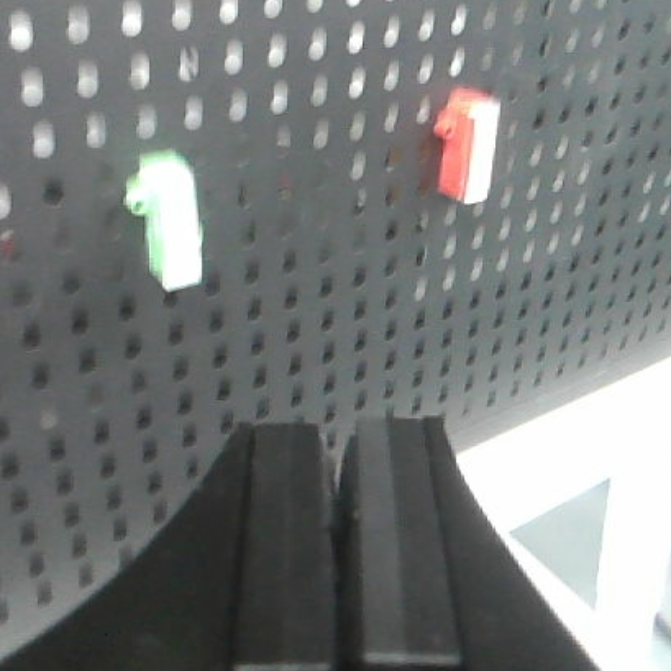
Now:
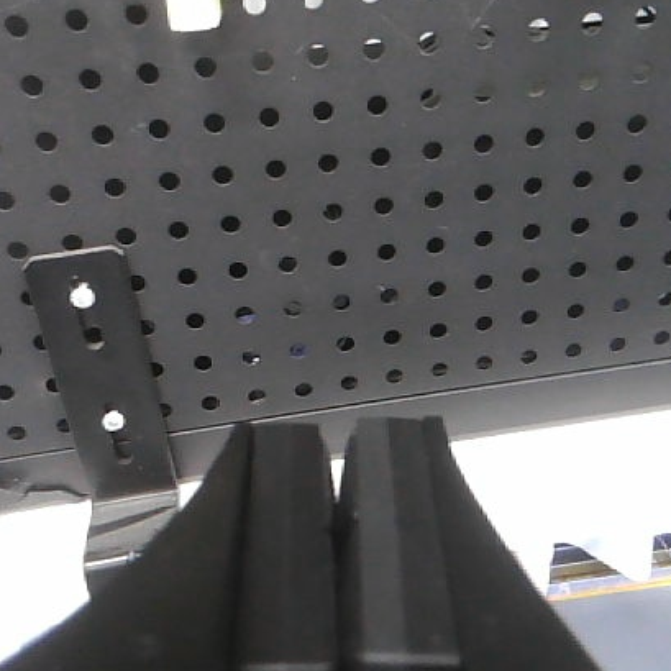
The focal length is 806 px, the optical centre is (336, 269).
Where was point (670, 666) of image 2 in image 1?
hidden
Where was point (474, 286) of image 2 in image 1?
[64, 521]
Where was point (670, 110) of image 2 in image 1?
[207, 350]
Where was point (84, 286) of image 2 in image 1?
out of view
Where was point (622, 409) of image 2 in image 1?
hidden
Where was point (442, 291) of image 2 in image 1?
[33, 534]
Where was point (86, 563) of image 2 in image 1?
out of view
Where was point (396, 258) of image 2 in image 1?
out of view
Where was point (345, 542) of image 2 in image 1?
on the gripper
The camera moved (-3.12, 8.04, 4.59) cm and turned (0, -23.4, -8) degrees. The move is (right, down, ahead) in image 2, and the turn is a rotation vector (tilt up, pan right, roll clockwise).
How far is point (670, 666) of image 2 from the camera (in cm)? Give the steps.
Same point in image 1: hidden, so can't triangulate
Depth ≈ 114.9 cm
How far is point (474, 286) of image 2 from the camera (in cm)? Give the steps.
Same point in image 1: (64, 521)
Lens distortion: small
Corrected for the turn = (64, 521) rotated by (0, 23.4, 8) degrees = (372, 491)
Parallax in y = 491 - 286 = 205 px
Pixels from centre = 491 - 269 = 222 px
Depth = (focal length × move down - pixels from centre × move ahead) / parallax = (806 × 8.04 - 222 × 4.59) / 205 = (6480.24 - 1018.98) / 205 = 5461.26 / 205 = 26.6 cm
